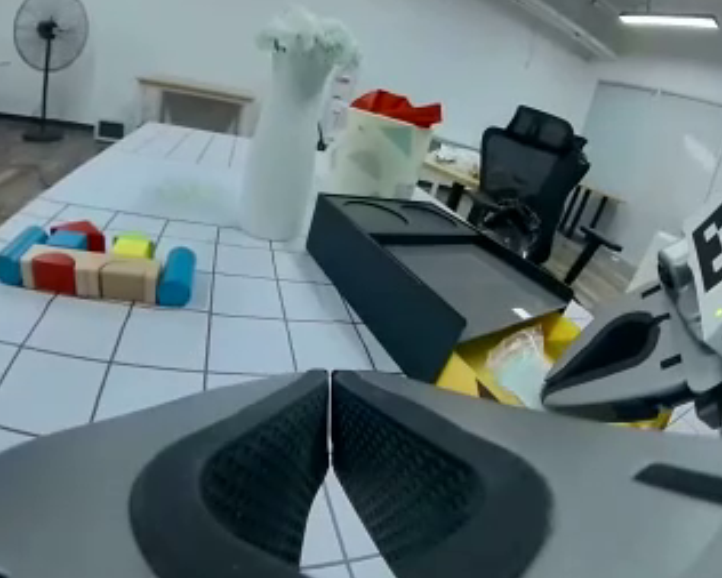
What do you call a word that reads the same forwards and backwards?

It's called a palindrome.

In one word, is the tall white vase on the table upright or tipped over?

Upright

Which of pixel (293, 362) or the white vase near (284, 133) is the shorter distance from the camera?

In the comparison between pixel (293, 362) and the white vase near (284, 133), the closer to the camera is pixel (293, 362).

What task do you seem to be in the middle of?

I seem to be putting something into, or taking it out of, the yellow compartment of a dark box.

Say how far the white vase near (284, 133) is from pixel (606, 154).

The actual distance between the white vase near (284, 133) and pixel (606, 154) is close to 5621 millimeters.

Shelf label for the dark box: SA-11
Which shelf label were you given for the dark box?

SA-11

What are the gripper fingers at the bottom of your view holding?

Nothing, they're closed and empty

